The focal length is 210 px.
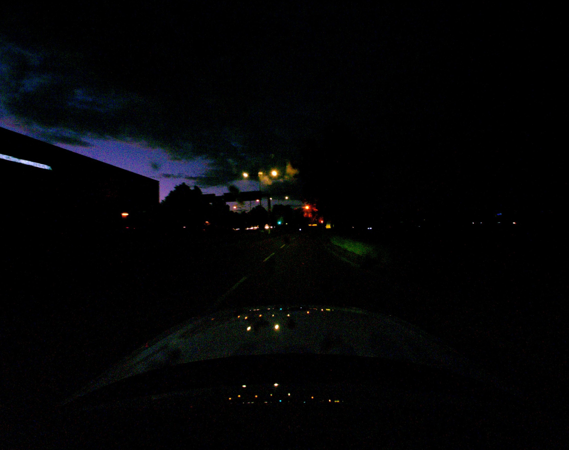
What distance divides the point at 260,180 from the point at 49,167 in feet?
117

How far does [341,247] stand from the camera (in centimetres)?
1207

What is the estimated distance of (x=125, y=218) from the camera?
4281cm

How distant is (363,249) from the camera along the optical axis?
28.3 ft

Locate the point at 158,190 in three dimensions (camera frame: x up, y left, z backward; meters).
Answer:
(9.50, 37.68, -61.67)

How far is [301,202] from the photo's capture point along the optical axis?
3419cm

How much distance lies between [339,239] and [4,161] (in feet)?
150

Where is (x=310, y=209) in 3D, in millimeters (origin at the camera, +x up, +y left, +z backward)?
(2270, -3512, -33241)

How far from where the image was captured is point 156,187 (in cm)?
6098

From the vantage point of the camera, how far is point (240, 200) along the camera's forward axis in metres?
38.2

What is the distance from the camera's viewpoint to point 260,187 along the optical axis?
91.0ft

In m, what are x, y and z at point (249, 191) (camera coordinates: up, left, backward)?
(5.60, 6.98, -38.14)

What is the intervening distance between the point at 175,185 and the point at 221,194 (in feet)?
89.1

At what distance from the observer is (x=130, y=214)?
52.0 m

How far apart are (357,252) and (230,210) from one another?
67.6m

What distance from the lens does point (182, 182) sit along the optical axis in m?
57.9
